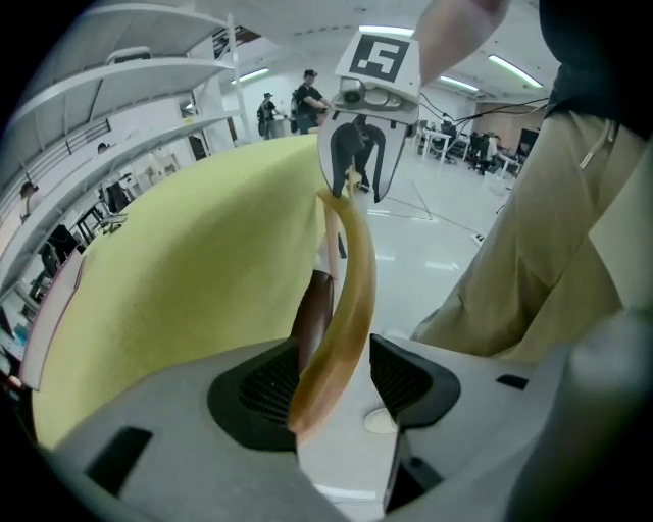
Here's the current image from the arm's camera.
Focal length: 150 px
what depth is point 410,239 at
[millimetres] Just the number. 1180
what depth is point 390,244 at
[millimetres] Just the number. 1151
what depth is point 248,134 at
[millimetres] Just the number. 1022
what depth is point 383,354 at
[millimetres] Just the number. 79
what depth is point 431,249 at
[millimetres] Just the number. 1096
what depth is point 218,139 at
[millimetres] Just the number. 1115
